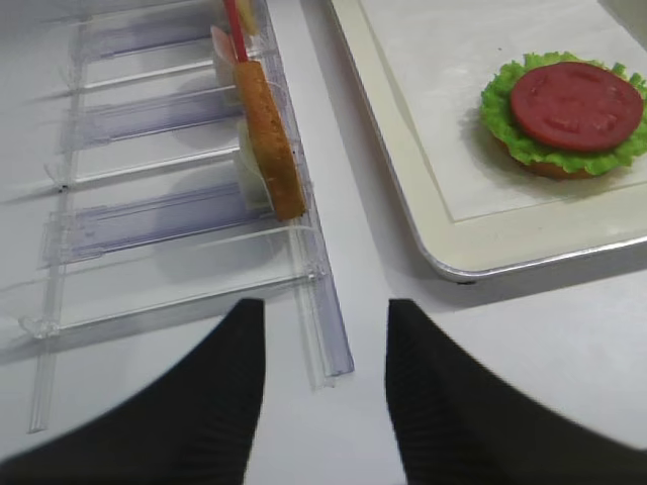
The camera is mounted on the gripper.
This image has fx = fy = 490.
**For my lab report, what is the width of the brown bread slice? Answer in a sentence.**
I'd estimate 19 mm.

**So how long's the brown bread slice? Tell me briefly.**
Around 96 mm long.

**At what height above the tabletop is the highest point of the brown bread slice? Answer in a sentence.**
Its top is 96 mm up.

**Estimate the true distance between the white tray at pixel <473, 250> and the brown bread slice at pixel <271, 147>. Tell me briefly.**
Roughly 147 mm in a straight line.

